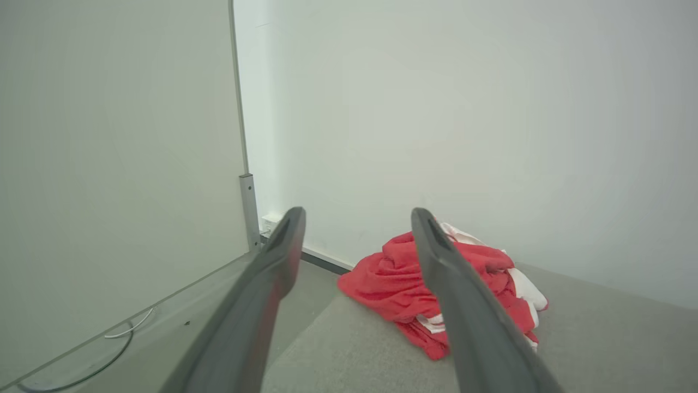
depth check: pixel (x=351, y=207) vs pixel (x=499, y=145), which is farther pixel (x=351, y=207)
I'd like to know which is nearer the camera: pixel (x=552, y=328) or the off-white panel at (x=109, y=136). pixel (x=552, y=328)
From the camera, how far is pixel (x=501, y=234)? 0.657 m
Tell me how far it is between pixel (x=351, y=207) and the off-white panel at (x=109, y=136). 0.636 m
